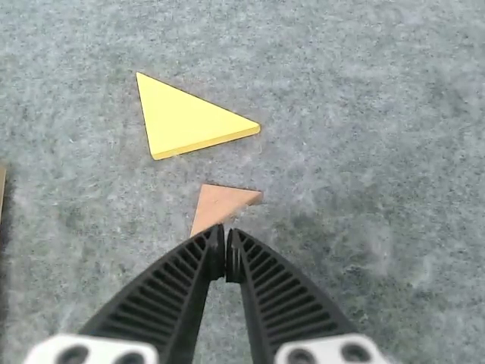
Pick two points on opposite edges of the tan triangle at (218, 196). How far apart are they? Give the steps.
Real size ≈ 2.2 cm
Edge pixels: (213, 184), (228, 218)
Apparent size = √((228 − 213)² + (218 − 184)²) = 37 px
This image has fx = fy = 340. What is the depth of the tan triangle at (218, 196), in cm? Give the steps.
Distance = focal length × real size / apparent size = 340 × 2.2 / 37 = 20.2 cm
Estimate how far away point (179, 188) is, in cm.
20.8
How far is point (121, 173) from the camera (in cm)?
21.4
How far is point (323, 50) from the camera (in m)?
0.25
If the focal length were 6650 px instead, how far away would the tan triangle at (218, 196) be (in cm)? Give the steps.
Distance = focal length × real size / apparent size = 6650 × 2.2 / 37 = 395.4 cm
